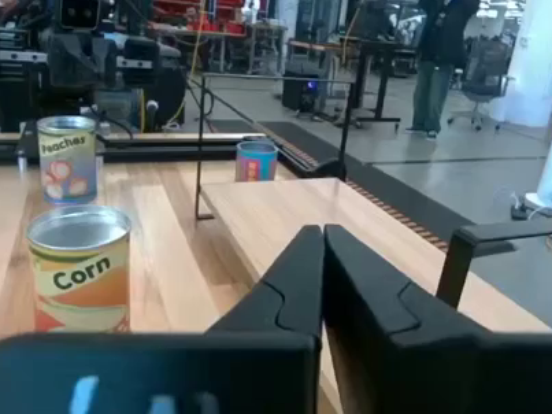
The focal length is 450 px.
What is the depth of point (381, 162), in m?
3.601
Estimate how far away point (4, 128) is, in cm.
101.7
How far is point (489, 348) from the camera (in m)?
0.037
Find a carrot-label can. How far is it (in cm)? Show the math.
Pixel: (65, 132)
Edge pixels: (41, 160), (95, 159)
Apparent size = √((95 − 41)² + (160 − 159)²) = 54 px
Real size ≈ 6.2 cm
Depth = focal length × real size / apparent size = 450 × 6.2 / 54 = 51.7 cm
